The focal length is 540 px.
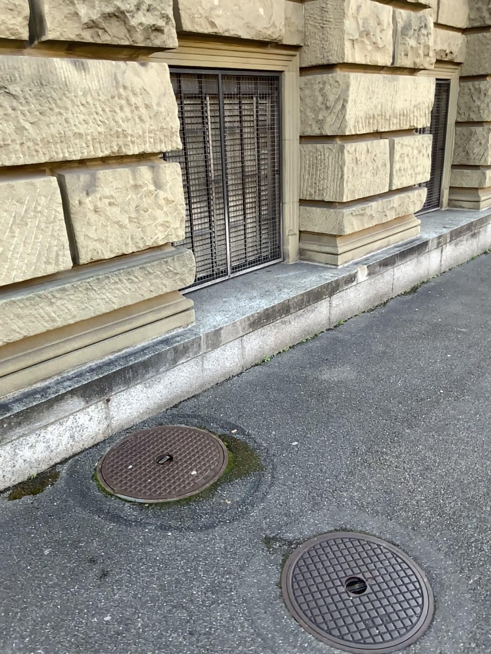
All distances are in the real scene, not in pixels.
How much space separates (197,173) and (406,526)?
9.15 feet

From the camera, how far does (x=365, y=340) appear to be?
4184 millimetres

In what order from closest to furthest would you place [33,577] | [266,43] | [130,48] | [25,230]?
[33,577] → [25,230] → [130,48] → [266,43]

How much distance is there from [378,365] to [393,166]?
2.18 m

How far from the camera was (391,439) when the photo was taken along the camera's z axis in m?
2.88

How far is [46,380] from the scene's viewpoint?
8.95 ft

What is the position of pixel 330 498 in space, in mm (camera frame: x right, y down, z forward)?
(386, 805, 2438)

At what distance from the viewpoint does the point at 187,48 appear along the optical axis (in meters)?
3.43

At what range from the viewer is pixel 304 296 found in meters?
4.12

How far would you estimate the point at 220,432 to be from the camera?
9.74 feet

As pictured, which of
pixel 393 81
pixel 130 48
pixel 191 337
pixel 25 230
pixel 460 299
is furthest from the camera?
pixel 460 299

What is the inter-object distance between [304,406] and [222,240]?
1.70 m

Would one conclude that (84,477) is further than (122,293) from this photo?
No

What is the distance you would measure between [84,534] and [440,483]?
63.3 inches

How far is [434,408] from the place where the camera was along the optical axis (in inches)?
125

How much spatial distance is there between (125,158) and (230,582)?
2.06 m

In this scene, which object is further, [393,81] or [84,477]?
[393,81]

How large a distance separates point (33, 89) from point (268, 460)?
204 cm

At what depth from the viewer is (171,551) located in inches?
84.1

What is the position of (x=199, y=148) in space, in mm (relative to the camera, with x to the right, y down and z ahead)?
(-329, -1257, 3953)

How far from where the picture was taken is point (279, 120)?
14.6ft

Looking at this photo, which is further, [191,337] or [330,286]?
[330,286]

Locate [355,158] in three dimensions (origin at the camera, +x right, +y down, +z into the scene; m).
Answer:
(0.93, -1.35, 4.52)
